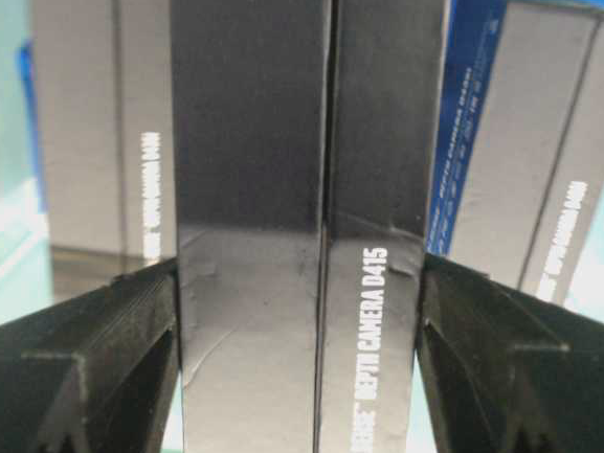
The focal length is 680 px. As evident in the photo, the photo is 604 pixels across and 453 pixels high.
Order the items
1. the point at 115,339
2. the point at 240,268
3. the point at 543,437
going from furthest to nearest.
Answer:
the point at 240,268 > the point at 115,339 > the point at 543,437

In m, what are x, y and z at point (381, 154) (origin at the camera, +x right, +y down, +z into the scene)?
(0.016, -0.014, 0.136)

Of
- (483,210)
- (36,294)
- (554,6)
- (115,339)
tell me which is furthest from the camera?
(36,294)

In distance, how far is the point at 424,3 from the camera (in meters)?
0.13

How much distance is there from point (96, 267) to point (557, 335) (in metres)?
0.22

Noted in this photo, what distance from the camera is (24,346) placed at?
0.305ft

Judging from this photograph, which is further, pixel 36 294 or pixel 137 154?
pixel 36 294

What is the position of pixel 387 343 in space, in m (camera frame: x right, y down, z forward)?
(0.019, 0.026, 0.149)

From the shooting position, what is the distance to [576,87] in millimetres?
239

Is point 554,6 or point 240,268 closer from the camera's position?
point 240,268

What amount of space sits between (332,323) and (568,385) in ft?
0.24

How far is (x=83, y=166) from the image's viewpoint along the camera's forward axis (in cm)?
25.7

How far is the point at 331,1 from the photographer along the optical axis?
12.9 centimetres

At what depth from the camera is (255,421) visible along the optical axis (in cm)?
15.8

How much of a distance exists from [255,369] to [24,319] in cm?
6.1

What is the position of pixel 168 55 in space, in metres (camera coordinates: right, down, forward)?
(-0.047, -0.060, 0.240)

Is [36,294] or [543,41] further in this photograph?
[36,294]

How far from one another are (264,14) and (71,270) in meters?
0.18

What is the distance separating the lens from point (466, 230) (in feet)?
0.87

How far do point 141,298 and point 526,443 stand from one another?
0.07 meters

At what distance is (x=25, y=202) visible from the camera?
1.109 ft

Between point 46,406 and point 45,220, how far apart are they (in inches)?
7.95

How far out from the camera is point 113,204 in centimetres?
26.3
